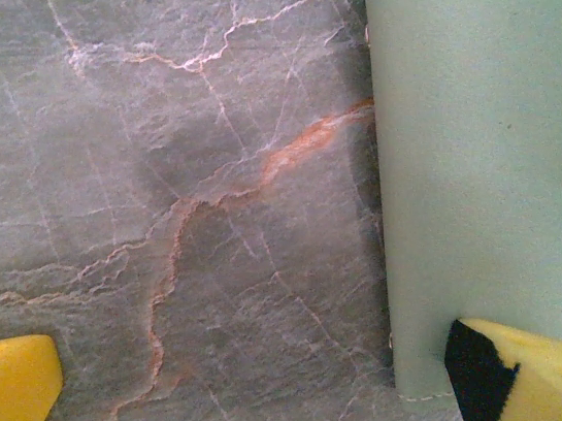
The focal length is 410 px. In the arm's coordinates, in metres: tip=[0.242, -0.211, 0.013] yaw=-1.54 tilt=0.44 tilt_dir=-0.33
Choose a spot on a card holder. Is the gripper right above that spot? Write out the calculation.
Card holder: at (474, 149)
Going straight down, the gripper lands at: (244, 332)
Gap right in the picture ≈ 0.046 m
Gap up in the picture ≈ 0.043 m
Picture right, in the arm's axes = (cos(yaw), sin(yaw)) = (cos(-1.54), sin(-1.54)) = (0.031, -1.000)
Picture up, in the arm's axes = (-sin(yaw), cos(yaw)) = (1.000, 0.031)
Move = gap right · picture right + gap up · picture up = 0.046 · (0.031, -1.000) + 0.043 · (1.000, 0.031) = (0.044, -0.045) m
Target = tip + move = (0.242, -0.211) + (0.044, -0.045) = (0.286, -0.256) m
Distance to move = √(0.044² + (-0.045)²) = 0.063 m
Lined up (within 0.02 m)? 0.063 ≥ 0.02, so no
